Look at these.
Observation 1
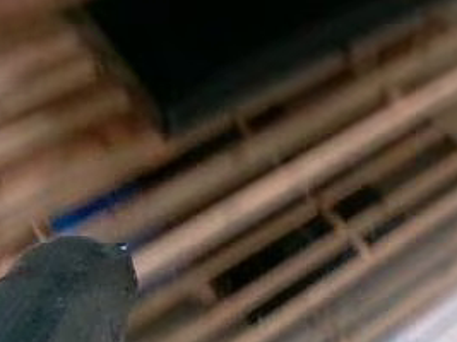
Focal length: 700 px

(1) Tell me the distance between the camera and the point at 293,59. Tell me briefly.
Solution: Approximately 431 mm.
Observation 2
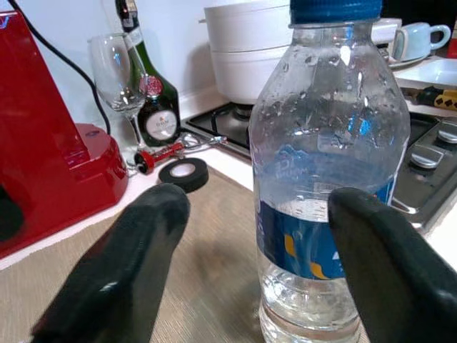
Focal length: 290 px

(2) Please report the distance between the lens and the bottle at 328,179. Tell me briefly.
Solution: It's roughly 107 mm from the lens.
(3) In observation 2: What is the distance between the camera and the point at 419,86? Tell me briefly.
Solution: About 592 mm from the camera.
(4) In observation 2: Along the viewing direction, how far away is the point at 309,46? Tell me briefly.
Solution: Looks like 99 mm.
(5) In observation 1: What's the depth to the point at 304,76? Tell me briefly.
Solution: Approximately 439 mm.
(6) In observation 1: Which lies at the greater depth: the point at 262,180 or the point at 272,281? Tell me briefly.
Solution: The farther one is the point at 272,281.
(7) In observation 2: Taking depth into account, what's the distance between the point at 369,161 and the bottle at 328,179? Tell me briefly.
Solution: That's roughly 16 mm.
